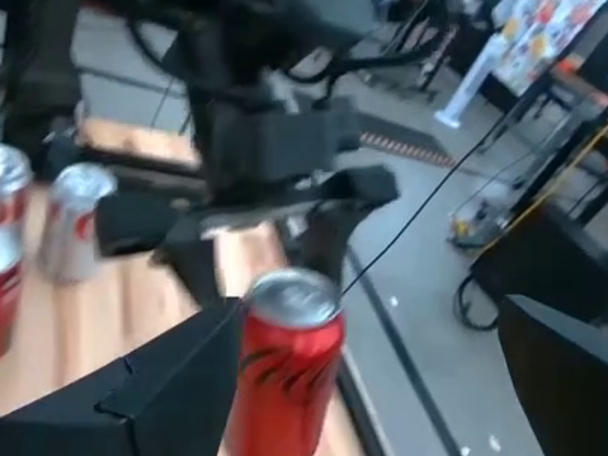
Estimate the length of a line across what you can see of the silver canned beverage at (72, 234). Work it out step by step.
Actual size ~ 13.5 cm
Opposite edges: (62, 281), (89, 164)
Size in the image = sqrt((89 - 62)**2 + (281 - 164)**2) = 120 px
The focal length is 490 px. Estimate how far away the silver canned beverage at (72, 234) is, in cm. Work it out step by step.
Depth = focal length * actual size / size in the image = 490 * 13.5 / 120 = 55.1 cm
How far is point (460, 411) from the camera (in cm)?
193.1
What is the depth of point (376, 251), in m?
2.536
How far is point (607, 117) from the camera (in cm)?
252.9
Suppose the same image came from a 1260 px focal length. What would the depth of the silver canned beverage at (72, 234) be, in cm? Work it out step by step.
Depth = focal length * actual size / size in the image = 1260 * 13.5 / 120 = 141.8 cm
